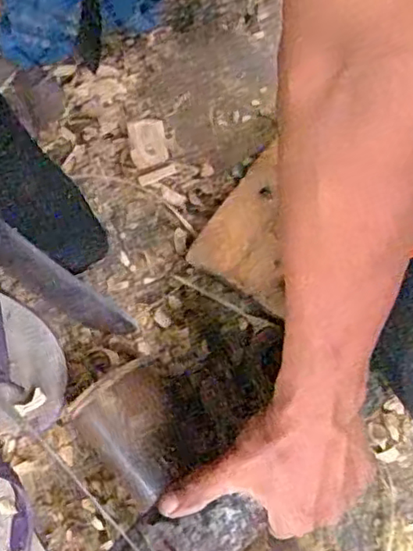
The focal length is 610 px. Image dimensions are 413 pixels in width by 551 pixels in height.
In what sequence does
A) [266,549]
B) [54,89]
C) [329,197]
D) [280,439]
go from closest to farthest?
[329,197]
[280,439]
[266,549]
[54,89]

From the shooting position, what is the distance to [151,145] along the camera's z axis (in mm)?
605

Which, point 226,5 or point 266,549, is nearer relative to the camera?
point 266,549

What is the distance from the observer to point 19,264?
1.825 ft

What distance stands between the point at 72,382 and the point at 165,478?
0.122 m

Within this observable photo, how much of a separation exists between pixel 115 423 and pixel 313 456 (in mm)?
159

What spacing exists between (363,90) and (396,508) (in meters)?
0.380

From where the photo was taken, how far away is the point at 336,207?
334 millimetres

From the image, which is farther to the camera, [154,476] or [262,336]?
[262,336]

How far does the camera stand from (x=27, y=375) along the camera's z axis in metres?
0.527

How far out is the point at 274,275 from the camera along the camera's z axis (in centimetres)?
54.1

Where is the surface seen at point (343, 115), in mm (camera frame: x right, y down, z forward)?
(65, -77, 312)

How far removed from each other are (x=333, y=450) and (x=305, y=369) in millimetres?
72

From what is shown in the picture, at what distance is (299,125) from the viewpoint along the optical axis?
1.067 feet

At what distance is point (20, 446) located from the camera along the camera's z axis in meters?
0.521

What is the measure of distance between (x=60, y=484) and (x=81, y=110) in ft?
1.196

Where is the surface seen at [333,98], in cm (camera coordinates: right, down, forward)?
(6.0, -8.5, 31.1)

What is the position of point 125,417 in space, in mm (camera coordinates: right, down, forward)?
(-66, 115, 485)

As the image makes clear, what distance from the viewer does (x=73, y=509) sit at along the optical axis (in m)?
0.516

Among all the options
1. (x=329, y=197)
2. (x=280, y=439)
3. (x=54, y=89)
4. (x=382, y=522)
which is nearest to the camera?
(x=329, y=197)

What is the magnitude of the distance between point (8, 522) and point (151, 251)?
27.5 cm

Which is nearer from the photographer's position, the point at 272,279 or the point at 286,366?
the point at 286,366

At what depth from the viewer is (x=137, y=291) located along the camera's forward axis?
57.8 cm
